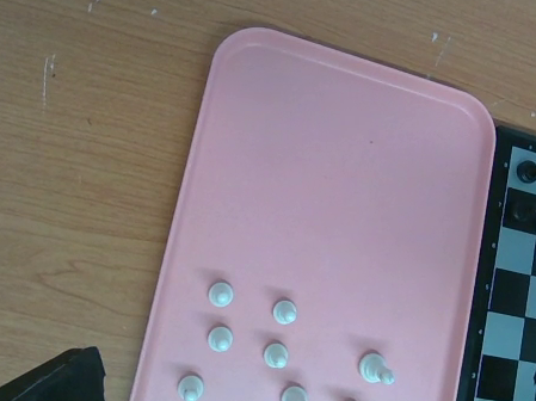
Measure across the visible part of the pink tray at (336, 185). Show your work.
Actual span ≈ 21.9 cm
Edges: (166, 251), (469, 302)
Span in the image = √((469 - 166)² + (302 - 251)²) = 307 px
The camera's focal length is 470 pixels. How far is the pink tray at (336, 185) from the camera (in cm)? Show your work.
Depth = focal length × actual span / span in the image = 470 × 21.9 / 307 = 33.5 cm
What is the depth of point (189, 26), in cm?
32.2
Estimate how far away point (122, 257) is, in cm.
29.8
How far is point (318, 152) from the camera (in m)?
0.335
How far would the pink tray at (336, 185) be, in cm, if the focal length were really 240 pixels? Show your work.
Depth = focal length × actual span / span in the image = 240 × 21.9 / 307 = 17.1 cm
